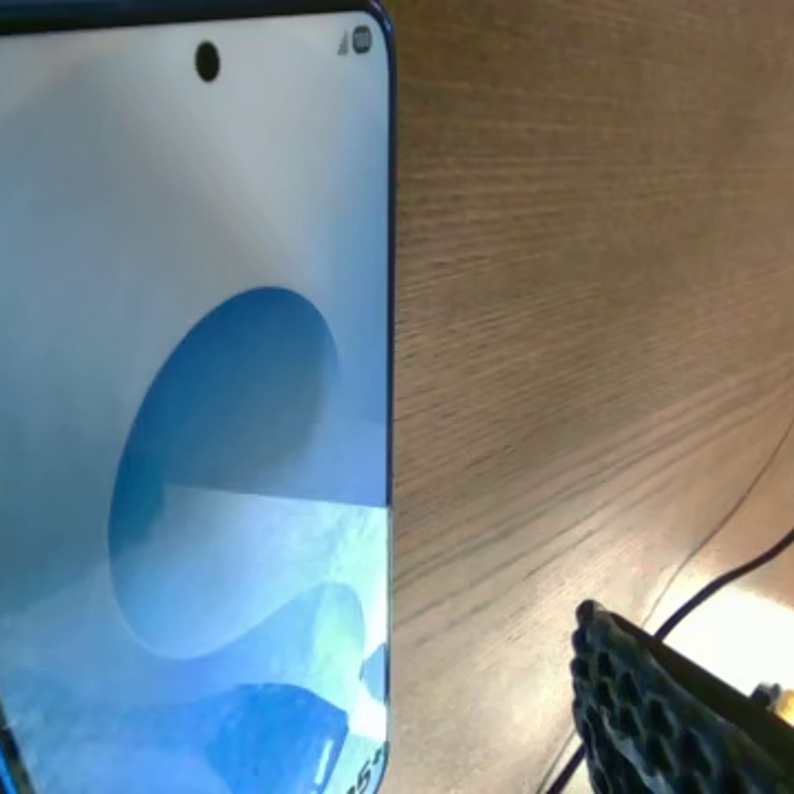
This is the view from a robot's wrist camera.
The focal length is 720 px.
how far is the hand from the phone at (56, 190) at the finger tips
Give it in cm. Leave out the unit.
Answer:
6.5
